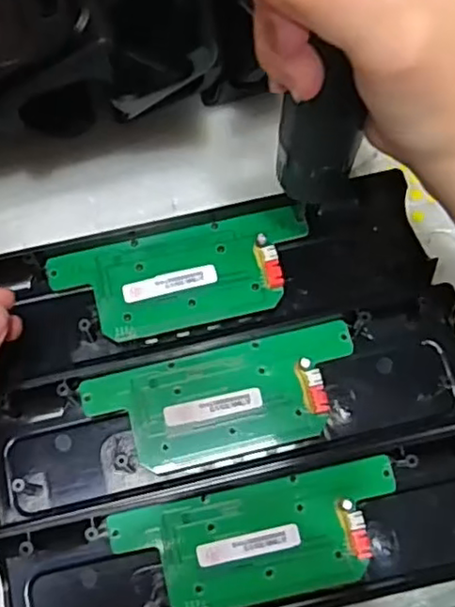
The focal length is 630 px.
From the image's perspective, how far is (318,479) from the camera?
29.9cm

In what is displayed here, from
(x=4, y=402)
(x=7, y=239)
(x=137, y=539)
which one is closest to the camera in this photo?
(x=137, y=539)

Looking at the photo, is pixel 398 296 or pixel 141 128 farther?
pixel 141 128

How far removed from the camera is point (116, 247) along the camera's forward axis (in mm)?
340

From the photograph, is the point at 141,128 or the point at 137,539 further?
the point at 141,128

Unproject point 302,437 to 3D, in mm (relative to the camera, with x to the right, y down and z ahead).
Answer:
(36, 67, 307)

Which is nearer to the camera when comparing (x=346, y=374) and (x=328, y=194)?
(x=346, y=374)

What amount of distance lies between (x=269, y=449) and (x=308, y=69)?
17.1cm

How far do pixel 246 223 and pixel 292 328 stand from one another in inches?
2.46

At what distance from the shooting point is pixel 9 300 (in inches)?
11.51

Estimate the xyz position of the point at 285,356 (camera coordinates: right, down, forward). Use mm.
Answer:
(29, 28, 320)

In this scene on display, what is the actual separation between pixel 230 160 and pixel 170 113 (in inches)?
1.72

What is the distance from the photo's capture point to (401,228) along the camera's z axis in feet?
1.148

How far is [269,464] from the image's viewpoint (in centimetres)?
30.3

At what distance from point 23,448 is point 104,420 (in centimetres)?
4.3

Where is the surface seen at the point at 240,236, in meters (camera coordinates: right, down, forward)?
(0.006, -0.033, 0.343)

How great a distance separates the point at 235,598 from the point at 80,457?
0.337 feet

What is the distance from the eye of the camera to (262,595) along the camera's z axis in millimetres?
281

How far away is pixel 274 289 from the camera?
0.331 m

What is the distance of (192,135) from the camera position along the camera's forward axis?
37.6 cm

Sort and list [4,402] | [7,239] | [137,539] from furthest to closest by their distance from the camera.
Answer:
1. [7,239]
2. [4,402]
3. [137,539]

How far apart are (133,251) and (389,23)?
0.191 meters

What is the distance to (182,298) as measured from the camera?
0.331 meters
